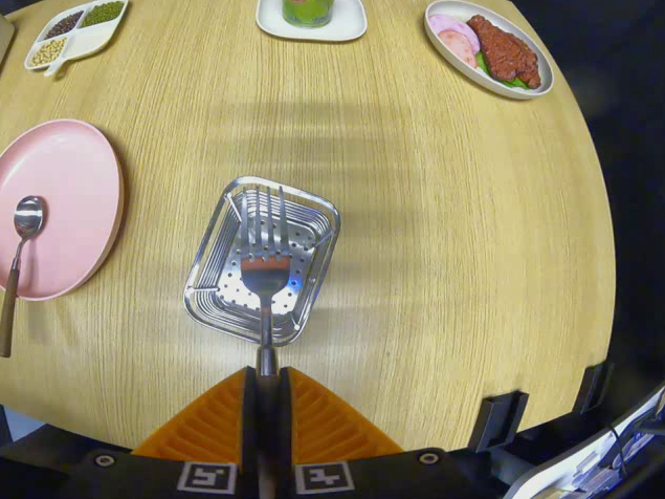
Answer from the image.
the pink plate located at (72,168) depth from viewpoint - 27.3 centimetres.
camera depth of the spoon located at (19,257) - 23.5 centimetres.
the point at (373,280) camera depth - 30.5 centimetres.
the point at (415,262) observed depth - 30.9 centimetres.
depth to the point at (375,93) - 32.6 centimetres.
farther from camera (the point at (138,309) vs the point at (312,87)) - The point at (312,87).
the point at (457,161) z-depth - 32.2 centimetres.
